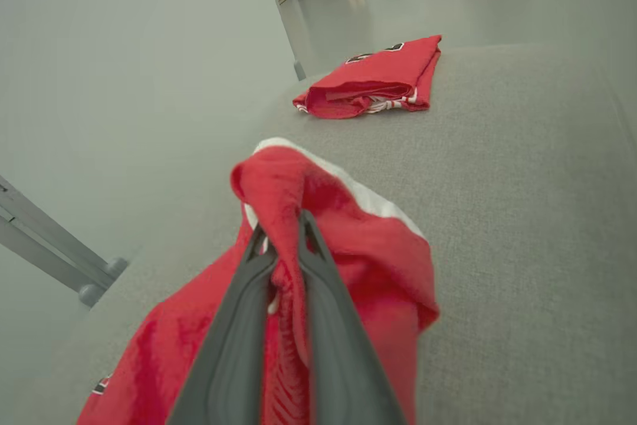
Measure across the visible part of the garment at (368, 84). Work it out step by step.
Physical span ≈ 20.6 cm
Endpoints: (293, 101), (433, 71)
Span in the image = √((433 − 293)² + (101 − 71)²) = 143 px
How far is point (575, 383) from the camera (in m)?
0.147
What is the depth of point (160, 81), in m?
0.675
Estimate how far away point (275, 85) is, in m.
1.012
